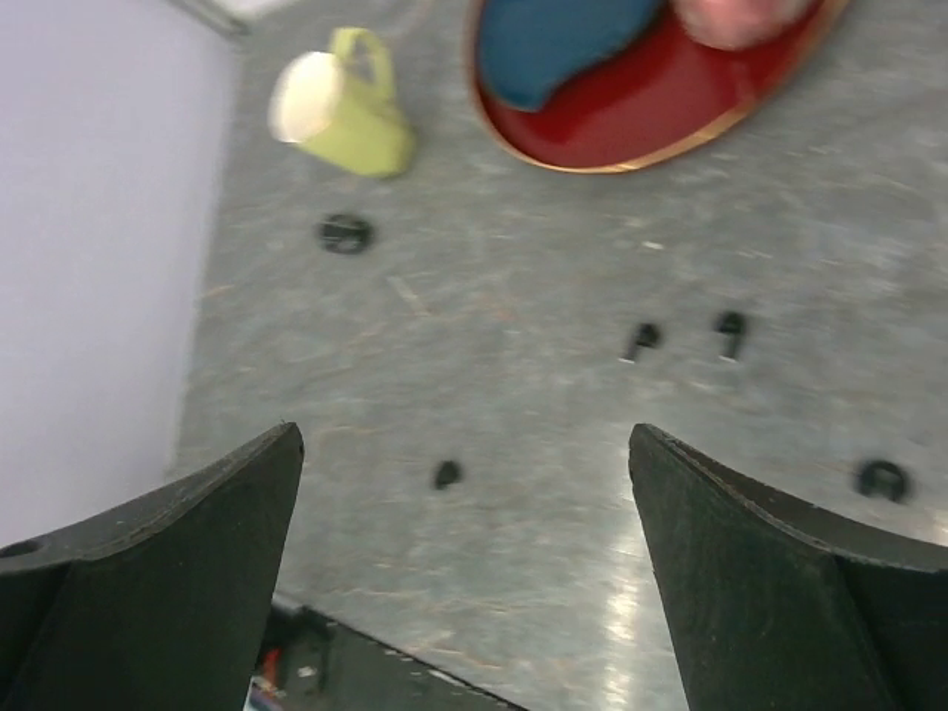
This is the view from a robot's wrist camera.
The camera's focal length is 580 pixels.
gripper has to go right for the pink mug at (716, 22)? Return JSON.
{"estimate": true}

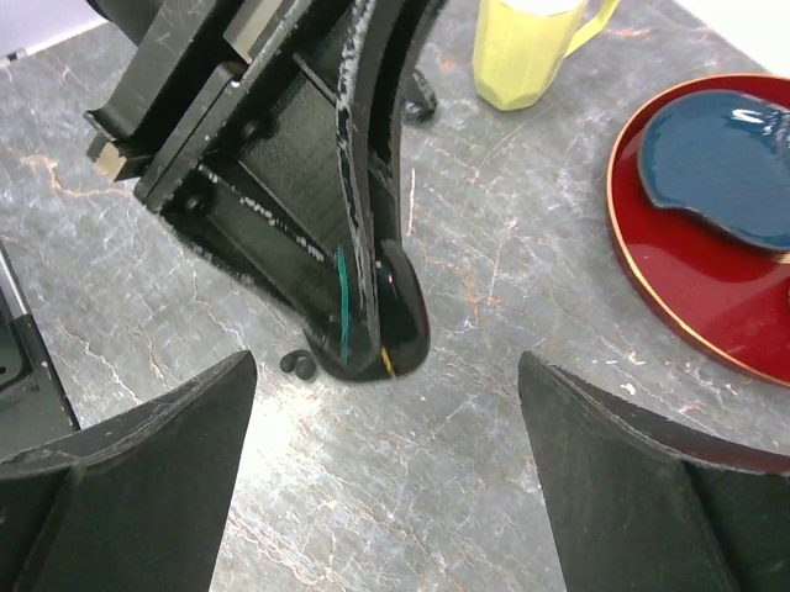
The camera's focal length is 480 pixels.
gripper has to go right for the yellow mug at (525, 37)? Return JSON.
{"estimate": true}

